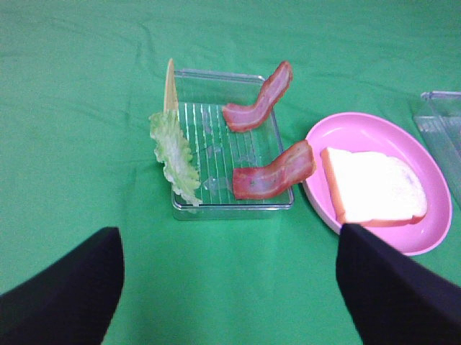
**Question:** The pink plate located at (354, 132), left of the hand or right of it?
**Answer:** right

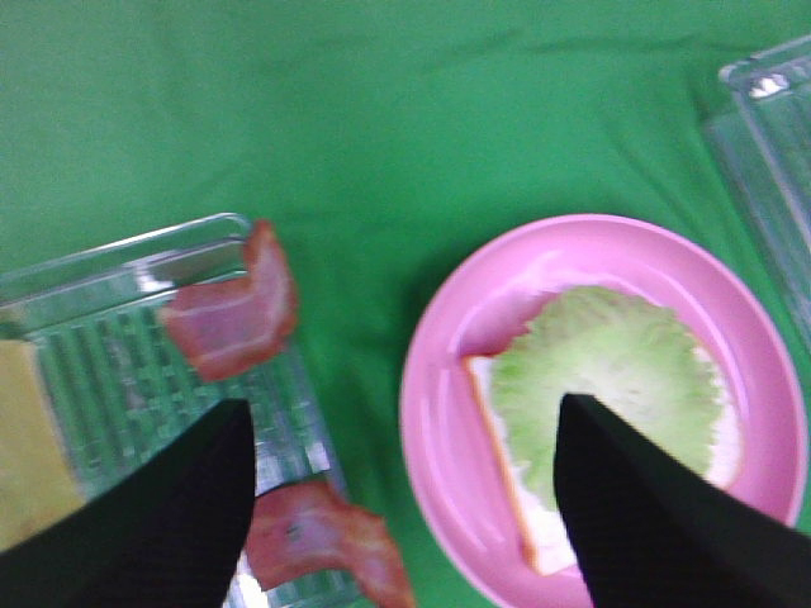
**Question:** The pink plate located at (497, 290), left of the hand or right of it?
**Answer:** right

